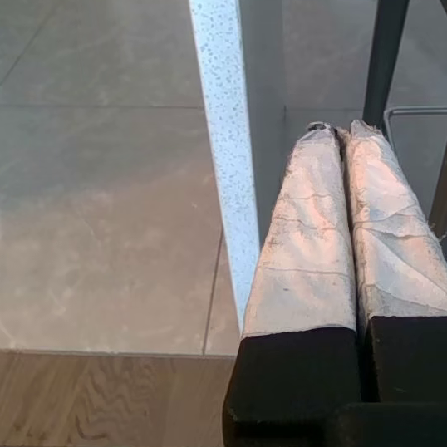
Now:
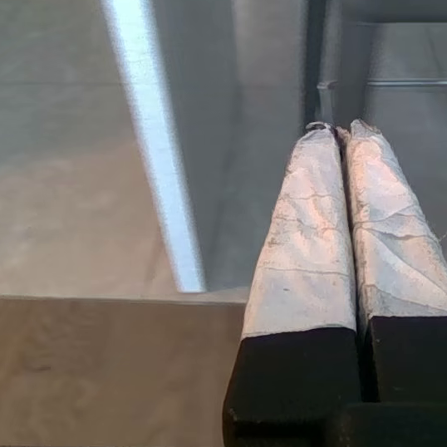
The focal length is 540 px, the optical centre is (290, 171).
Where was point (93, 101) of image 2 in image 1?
[130, 126]
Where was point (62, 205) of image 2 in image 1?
[107, 245]
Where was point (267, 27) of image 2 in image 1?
[308, 42]
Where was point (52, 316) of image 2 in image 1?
[105, 374]
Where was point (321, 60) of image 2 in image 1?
[387, 89]
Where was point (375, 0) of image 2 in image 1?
out of view
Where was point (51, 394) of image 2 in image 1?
out of view
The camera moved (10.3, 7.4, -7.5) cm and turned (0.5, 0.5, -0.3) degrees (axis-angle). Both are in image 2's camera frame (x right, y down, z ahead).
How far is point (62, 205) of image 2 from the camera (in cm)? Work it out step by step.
Same point in image 1: (107, 245)
Lens distortion: small
Corrected for the turn = (107, 245) rotated by (-0.5, -0.5, 0.3) degrees = (101, 249)
Disparity in y = 249 - 205 = 44 px
Pixels from centre = 249 - 171 = 78 px
Depth = (focal length · move down - pixels from centre · move ahead) / disparity = (540 · 7.4 - 78 · (-7.5)) / 44 = (3996 - (-585)) / 44 = 4581 / 44 = 104.1 cm
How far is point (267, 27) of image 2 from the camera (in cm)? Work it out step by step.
Same point in image 1: (308, 42)
Lens distortion: small
Corrected for the turn = (308, 42) rotated by (-0.5, -0.5, 0.3) degrees = (304, 47)
Disparity in x = 304 - 267 = 37 px
Pixels from centre = 304 - 290 = 14 px
Depth = (focal length · move right - pixels from centre · move ahead) / disparity = (540 · 10.3 - 14 · (-7.5)) / 37 = (5562 - (-105)) / 37 = 5667 / 37 = 153.2 cm
